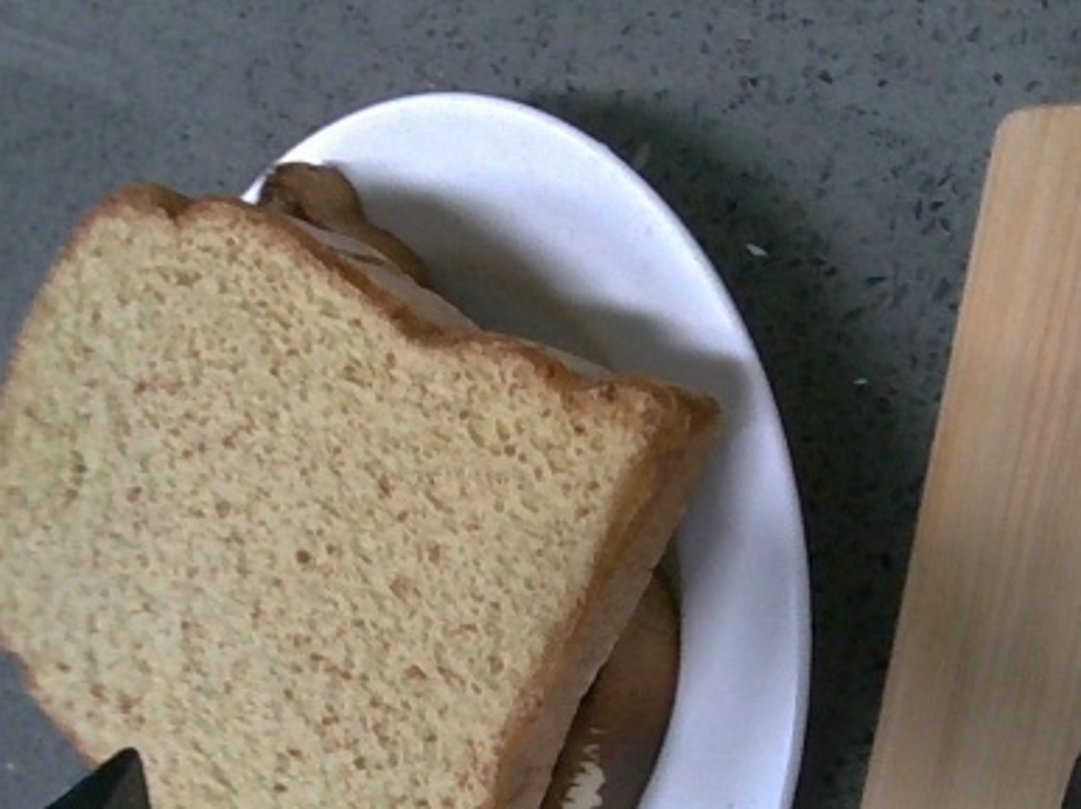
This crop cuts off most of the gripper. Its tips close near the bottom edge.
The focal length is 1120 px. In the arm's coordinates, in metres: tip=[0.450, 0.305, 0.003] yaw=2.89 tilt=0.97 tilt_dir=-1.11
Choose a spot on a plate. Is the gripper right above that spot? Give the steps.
Plate: pixel (541, 236)
Going straight down, the gripper lands at: (932, 755)
Error right in the picture ≈ -0.054 m
Error up in the picture ≈ 0.085 m
Picture right, in the arm's axes = (cos(yaw), sin(yaw)) = (cos(2.89), sin(2.89)) = (-0.969, 0.249)
Picture up, in the arm's axes = (-sin(yaw), cos(yaw)) = (-0.249, -0.969)
Move = error right * picture right + error up * picture up = -0.054 * (-0.969, 0.249) + 0.085 * (-0.249, -0.969) = (0.031, -0.096) m
Target = tip + move = (0.450, 0.305) + (0.031, -0.096) = (0.481, 0.209) m
Distance to move = sqrt(0.031^2 + (-0.096)^2) = 0.101 m
Lined up (within 0.02 m)? 0.101 >= 0.02, so no
